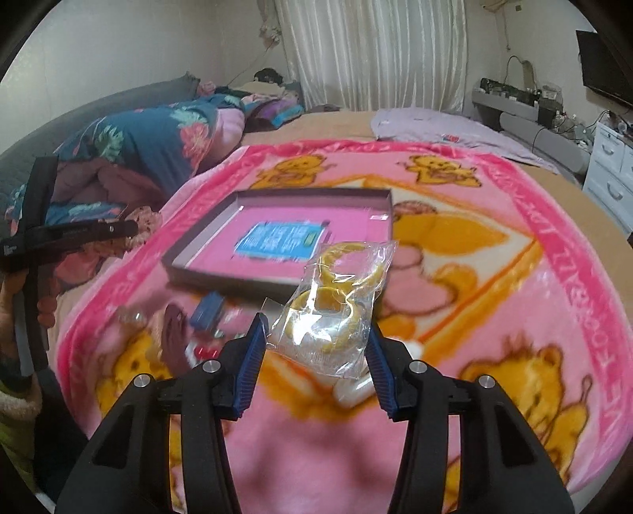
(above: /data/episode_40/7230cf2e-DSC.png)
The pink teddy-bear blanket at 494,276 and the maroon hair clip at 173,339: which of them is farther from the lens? the pink teddy-bear blanket
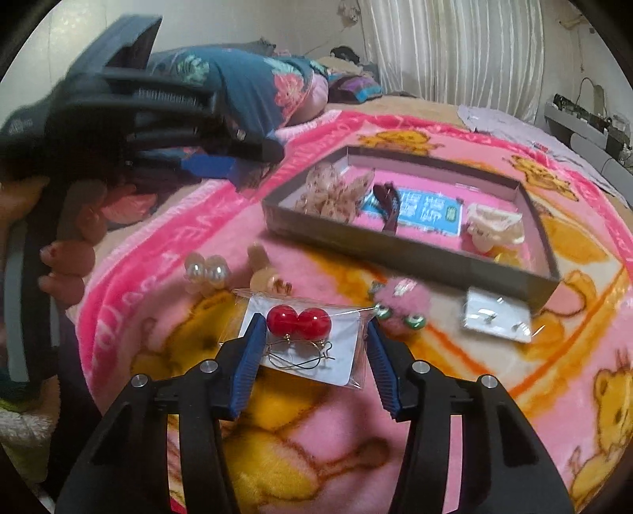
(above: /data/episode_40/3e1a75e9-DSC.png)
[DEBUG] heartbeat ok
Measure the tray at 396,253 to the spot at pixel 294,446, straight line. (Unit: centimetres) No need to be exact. approximately 16 centimetres
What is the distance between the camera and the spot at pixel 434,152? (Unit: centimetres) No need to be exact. approximately 43 centimetres
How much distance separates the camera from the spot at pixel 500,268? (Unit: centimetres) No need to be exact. approximately 15 centimetres
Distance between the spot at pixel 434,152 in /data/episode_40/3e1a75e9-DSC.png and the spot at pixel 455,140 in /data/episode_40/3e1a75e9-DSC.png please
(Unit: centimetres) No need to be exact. approximately 16 centimetres
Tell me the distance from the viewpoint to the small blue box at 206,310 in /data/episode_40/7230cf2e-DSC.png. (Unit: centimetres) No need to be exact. approximately 23 centimetres
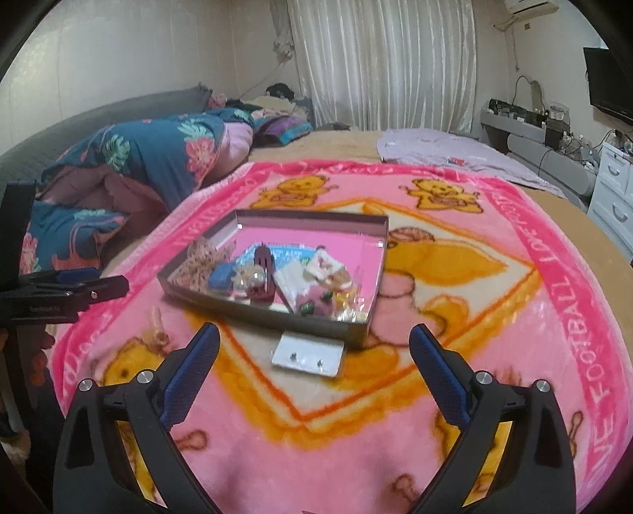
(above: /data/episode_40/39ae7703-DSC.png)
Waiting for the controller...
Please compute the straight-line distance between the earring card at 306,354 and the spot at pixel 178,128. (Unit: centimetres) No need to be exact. approximately 68 centimetres
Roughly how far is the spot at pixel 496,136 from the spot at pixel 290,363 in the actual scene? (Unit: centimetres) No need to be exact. approximately 303 centimetres
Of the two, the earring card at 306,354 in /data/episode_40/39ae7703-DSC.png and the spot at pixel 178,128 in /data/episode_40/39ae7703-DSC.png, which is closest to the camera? the earring card at 306,354 in /data/episode_40/39ae7703-DSC.png
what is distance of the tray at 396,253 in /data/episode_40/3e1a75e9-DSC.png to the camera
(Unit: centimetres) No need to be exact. approximately 19 centimetres
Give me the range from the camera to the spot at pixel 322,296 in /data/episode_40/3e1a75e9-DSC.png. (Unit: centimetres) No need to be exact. approximately 19 centimetres
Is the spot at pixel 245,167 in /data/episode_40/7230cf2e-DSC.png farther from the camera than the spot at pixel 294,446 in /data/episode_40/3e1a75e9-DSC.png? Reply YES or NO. YES
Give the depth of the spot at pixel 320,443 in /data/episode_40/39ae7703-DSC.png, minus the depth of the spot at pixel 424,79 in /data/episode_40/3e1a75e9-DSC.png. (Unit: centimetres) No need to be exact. -167 centimetres
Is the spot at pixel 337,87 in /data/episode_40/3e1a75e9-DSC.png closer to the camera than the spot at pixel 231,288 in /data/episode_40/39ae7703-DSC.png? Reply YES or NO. NO
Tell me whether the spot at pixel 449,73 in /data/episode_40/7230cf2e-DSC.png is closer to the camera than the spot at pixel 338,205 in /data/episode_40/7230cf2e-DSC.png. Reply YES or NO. NO
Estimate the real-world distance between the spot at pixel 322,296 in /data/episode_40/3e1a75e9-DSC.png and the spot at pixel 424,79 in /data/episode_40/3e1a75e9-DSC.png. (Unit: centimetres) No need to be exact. approximately 276 centimetres
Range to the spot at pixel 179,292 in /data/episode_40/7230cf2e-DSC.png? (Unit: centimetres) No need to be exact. approximately 30 centimetres
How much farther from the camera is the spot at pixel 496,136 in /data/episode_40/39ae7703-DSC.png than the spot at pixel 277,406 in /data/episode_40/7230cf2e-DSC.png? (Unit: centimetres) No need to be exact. 170 centimetres
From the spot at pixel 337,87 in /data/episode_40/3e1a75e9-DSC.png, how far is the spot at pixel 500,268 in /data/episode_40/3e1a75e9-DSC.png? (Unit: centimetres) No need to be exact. approximately 129 centimetres
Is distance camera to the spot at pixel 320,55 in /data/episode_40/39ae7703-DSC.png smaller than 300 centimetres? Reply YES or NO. YES
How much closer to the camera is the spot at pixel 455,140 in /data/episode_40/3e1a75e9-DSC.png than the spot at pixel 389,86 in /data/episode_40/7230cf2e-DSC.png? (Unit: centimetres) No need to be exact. 153 centimetres
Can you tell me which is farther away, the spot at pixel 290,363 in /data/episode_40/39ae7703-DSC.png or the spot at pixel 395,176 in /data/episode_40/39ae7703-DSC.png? the spot at pixel 395,176 in /data/episode_40/39ae7703-DSC.png
